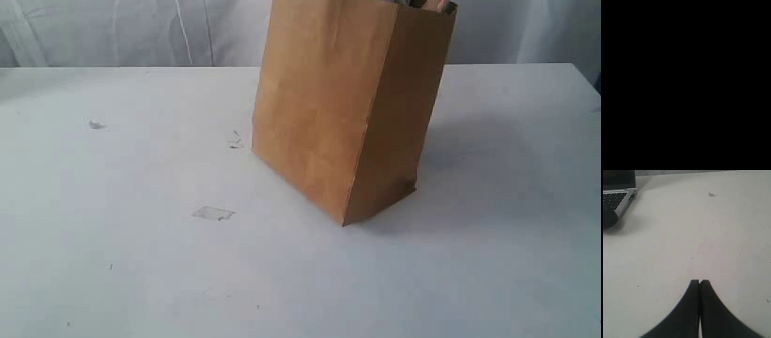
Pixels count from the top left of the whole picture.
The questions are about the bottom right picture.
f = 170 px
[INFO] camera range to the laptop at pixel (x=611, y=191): 21 in
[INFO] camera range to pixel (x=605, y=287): 11 in
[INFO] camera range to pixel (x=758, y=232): 14 in
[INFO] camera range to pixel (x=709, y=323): 3 in
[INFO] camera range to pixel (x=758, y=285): 10 in
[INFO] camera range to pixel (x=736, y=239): 14 in
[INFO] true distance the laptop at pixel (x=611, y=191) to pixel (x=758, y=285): 19 in
